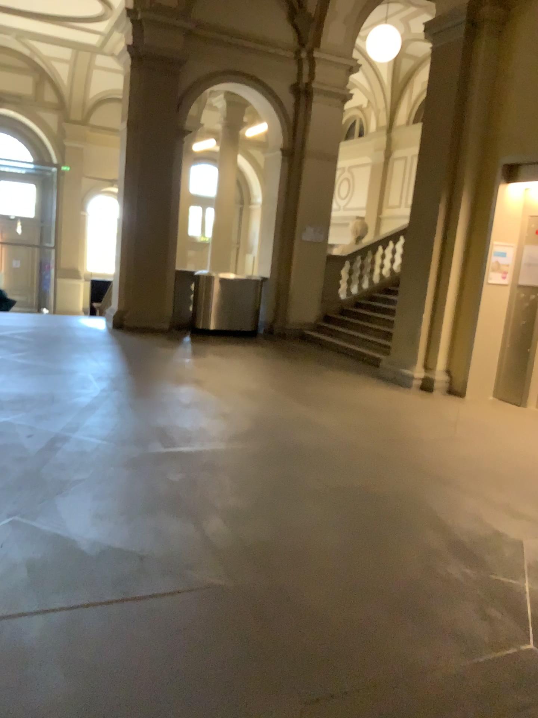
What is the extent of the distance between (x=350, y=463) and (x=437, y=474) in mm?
611

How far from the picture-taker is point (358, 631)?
2.35m

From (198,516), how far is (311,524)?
60cm

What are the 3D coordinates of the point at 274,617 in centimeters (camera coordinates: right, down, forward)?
(2, 103, 238)

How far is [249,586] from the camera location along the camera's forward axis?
8.48ft

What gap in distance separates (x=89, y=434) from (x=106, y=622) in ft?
7.29

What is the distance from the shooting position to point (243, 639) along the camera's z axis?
2.23m

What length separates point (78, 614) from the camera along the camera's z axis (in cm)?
229

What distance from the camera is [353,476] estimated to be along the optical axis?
4012mm

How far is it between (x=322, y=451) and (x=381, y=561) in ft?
5.19

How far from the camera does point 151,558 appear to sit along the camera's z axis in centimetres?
274

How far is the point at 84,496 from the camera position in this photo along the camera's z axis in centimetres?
331

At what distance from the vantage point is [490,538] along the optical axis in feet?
10.8

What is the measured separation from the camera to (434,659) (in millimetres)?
2242

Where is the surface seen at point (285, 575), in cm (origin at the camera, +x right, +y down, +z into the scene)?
(7, 98, 270)

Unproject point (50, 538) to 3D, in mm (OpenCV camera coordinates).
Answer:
(-1029, 850, 2820)
